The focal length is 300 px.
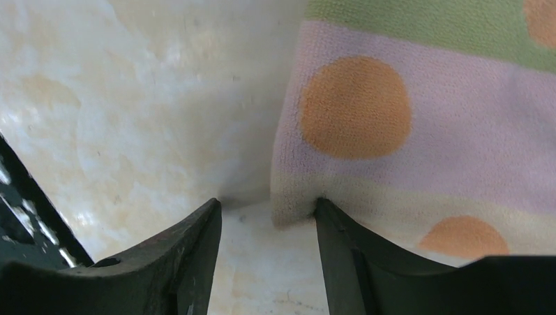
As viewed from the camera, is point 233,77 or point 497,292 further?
point 233,77

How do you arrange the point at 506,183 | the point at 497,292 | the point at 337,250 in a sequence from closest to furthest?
the point at 497,292 → the point at 337,250 → the point at 506,183

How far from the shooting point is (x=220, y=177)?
5.73 inches

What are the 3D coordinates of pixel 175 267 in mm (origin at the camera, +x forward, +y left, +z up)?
(78, 27, -29)

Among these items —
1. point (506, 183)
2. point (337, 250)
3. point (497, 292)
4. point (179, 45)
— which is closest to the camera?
point (497, 292)

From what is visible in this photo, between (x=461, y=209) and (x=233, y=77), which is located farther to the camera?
(x=461, y=209)

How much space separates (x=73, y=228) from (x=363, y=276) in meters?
0.15

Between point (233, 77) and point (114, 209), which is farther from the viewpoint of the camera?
point (114, 209)

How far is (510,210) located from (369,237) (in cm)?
10.5

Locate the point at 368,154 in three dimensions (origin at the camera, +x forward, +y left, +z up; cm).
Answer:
(13.9, -4.2, 0.2)

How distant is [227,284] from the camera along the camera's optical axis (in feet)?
0.56

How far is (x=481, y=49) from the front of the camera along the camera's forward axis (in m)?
0.12

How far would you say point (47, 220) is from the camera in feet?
0.49

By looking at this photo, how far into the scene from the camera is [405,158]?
0.14m

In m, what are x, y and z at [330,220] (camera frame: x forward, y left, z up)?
(0.114, -0.020, -0.024)

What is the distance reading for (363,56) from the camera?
0.407 ft

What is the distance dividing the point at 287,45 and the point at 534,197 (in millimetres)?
141

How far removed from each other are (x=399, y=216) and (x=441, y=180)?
1.03 inches

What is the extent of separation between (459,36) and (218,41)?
0.320 feet

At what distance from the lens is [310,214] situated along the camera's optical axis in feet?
0.50

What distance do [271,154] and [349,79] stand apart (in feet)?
0.16

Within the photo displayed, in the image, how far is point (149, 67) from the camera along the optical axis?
126 millimetres

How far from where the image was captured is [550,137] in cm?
13.5
